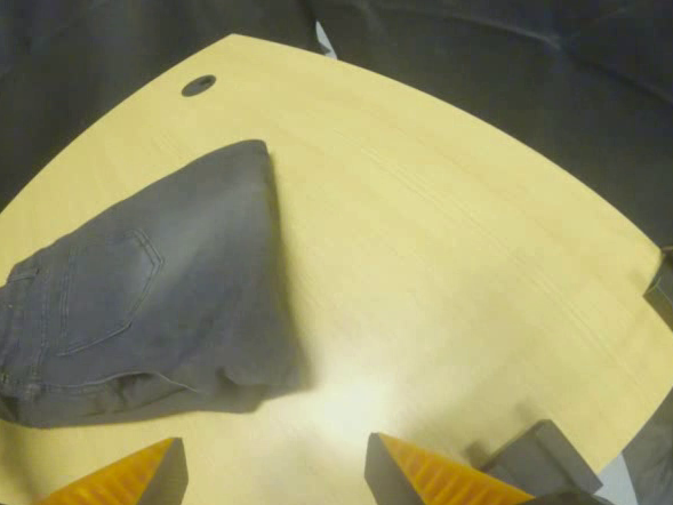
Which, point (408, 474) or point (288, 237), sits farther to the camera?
point (288, 237)

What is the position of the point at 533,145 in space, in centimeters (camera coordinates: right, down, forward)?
(29.6, -18.4, 47.1)

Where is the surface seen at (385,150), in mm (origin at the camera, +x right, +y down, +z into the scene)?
(44, -100, 304)

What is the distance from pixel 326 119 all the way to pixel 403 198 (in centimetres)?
13.5

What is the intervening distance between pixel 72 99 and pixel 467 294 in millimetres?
690

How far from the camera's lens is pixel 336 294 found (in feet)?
0.794

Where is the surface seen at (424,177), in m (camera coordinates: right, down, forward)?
(0.071, -0.068, 0.282)

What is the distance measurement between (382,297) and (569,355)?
0.134 meters

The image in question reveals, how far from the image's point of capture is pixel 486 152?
0.285 meters

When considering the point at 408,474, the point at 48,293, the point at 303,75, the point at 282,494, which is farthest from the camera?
the point at 303,75

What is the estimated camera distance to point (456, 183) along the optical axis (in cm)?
27.3

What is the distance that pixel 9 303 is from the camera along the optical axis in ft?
0.872

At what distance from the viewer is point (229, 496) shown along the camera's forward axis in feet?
0.580

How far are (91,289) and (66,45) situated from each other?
534mm

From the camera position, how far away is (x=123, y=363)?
19.6 centimetres

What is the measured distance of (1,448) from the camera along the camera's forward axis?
0.686 ft

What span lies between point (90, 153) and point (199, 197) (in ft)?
1.010

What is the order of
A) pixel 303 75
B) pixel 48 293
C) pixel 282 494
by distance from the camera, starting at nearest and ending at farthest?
pixel 282 494 < pixel 48 293 < pixel 303 75

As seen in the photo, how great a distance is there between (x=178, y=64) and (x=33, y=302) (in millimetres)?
502

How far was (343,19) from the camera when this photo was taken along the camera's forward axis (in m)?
0.525

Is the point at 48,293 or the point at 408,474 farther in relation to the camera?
the point at 48,293

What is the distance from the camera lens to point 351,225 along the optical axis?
26.9 centimetres

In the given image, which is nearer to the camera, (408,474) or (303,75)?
(408,474)
